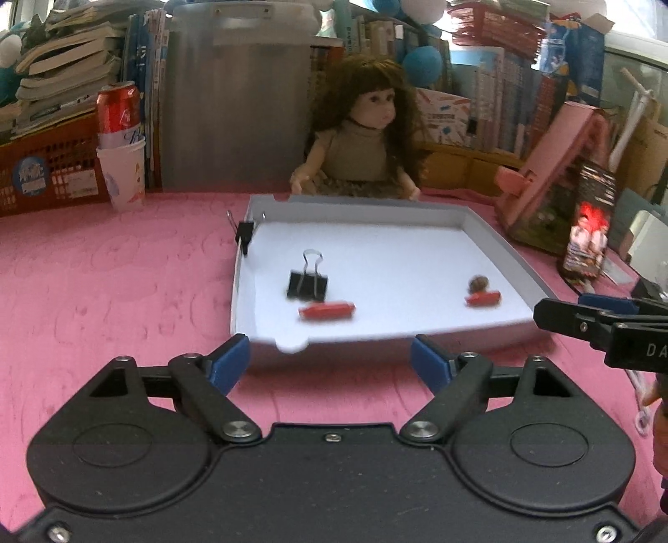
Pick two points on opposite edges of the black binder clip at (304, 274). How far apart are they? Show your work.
Actual size ≈ 3.2 cm
Edge pixels: (290, 272), (327, 278)
Size in the image = √((327 - 290)² + (278 - 272)²) = 37 px
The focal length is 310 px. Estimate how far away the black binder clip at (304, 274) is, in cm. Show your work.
Distance from the camera = focal length × actual size / size in the image = 310 × 3.2 / 37 = 26.8 cm
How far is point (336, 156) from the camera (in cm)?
41.8
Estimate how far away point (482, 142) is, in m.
0.53
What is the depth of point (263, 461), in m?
0.05
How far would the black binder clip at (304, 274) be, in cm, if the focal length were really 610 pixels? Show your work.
Distance from the camera = focal length × actual size / size in the image = 610 × 3.2 / 37 = 52.8 cm
